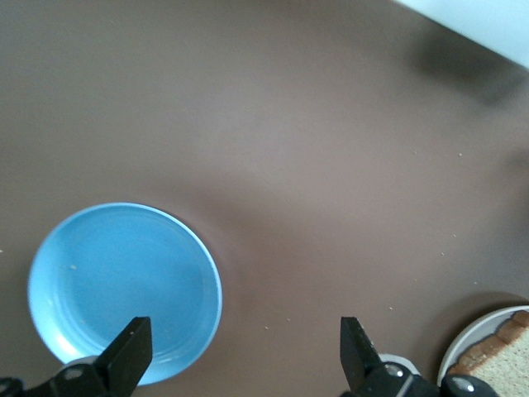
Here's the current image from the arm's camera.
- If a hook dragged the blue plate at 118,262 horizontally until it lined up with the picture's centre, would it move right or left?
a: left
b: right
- b
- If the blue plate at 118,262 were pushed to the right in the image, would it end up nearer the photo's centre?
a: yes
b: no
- a
